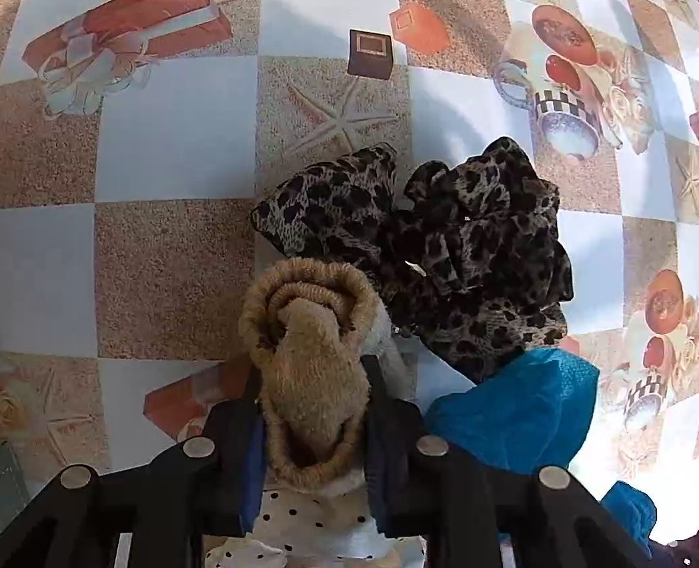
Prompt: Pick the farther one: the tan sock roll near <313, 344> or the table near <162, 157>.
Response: table

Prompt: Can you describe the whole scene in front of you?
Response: I'm looking down at a surface with a checkered covering printed with starfish, cups and red gift boxes. My black gripper fingers are on either side of a tan fabric roll, with a leopard-print fabric item just beyond it. Blue fabric-like material lies to the right, and white material with black dots is near the bottom.

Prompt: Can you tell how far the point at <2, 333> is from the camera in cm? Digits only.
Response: 12.9

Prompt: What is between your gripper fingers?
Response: A rolled-up tan fabric item, which looks like a sock, is between my gripper fingers.

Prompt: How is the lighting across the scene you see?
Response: Bright, with glare at right

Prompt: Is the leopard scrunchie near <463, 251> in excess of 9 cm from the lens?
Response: yes

